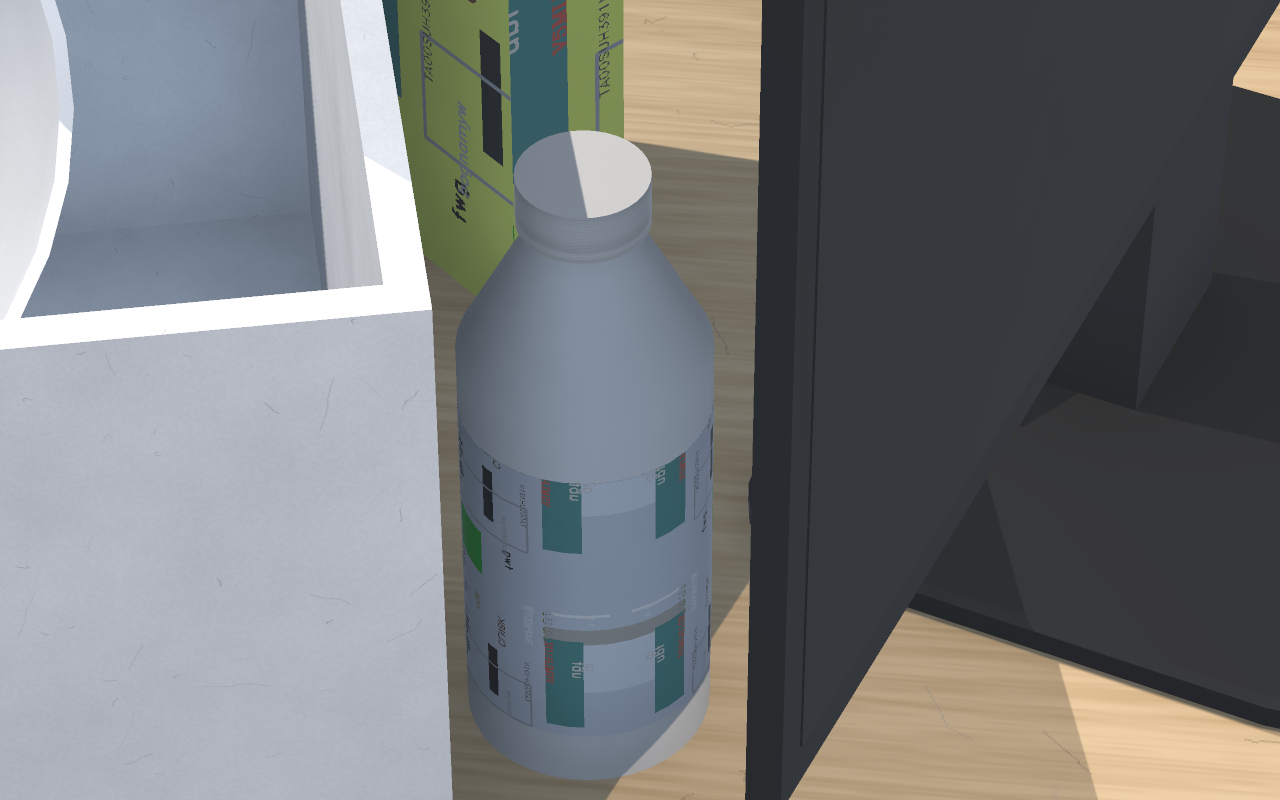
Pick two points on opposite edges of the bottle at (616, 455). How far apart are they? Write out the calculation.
Real size ≈ 5.7 cm
Opposite edges: (459, 455), (712, 455)
Size in pixels = 712 - 459 = 253 px
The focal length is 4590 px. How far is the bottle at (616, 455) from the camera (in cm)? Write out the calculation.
Depth = focal length * real size / size in pixels = 4590 * 5.7 / 253 = 103.4 cm
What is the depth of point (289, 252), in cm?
122.2
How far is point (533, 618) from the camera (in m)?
1.052
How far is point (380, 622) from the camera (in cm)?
93.0
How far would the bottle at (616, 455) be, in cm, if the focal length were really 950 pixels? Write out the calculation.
Depth = focal length * real size / size in pixels = 950 * 5.7 / 253 = 21.4 cm
